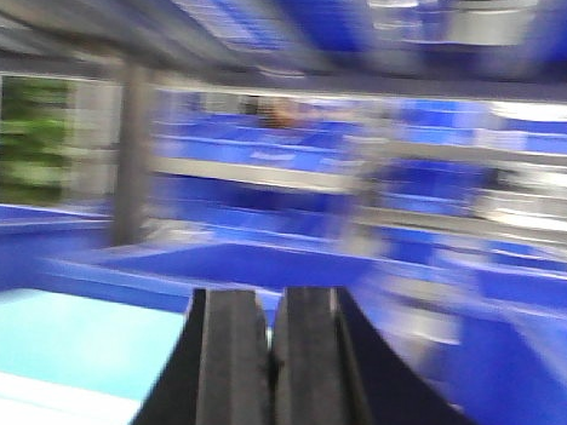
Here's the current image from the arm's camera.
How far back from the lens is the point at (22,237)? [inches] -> 31.1 in
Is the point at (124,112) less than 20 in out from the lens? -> no
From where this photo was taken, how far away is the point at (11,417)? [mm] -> 305 mm
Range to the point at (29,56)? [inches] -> 42.2 in
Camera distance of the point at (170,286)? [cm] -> 57.6 cm
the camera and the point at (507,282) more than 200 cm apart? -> no
